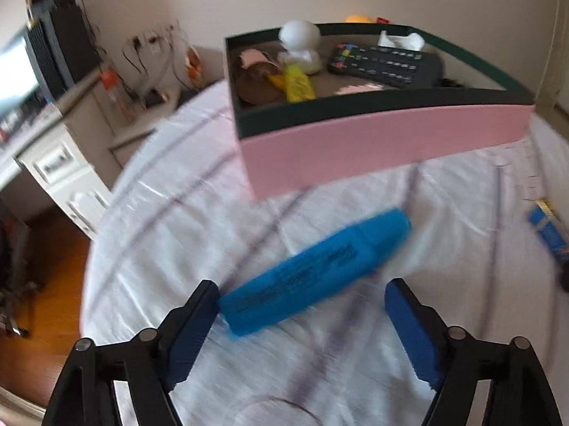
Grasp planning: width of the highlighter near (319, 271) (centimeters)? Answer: 2.4 centimeters.
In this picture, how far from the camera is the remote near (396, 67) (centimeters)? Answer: 19.4 centimeters.
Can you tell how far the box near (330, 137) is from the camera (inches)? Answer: 5.3 inches.
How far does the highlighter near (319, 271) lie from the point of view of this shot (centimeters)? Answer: 10.9 centimeters.
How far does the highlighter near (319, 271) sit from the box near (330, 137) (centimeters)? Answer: 7.3 centimeters.
